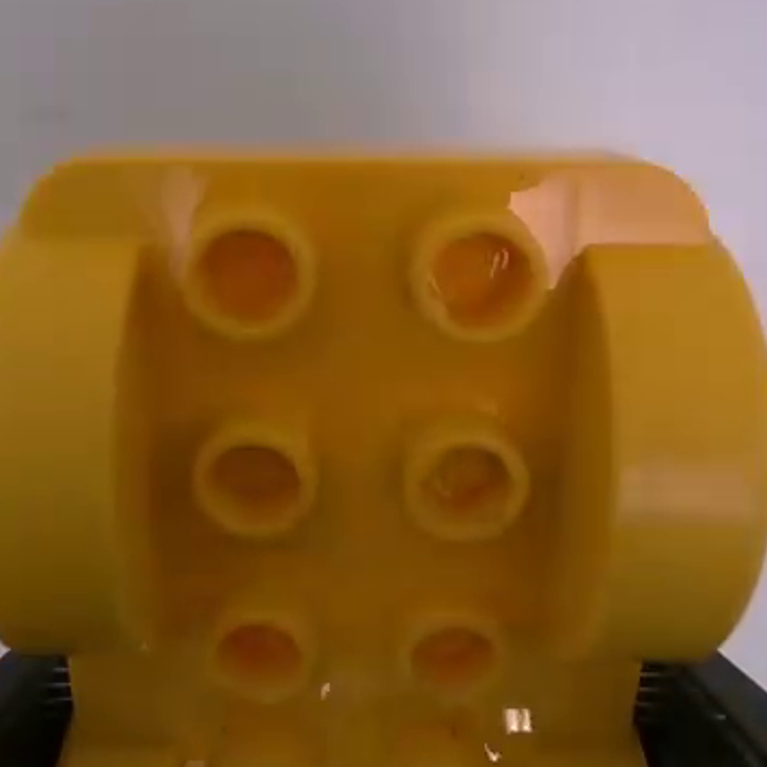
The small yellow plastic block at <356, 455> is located 38 mm from the end effector's fingertips.
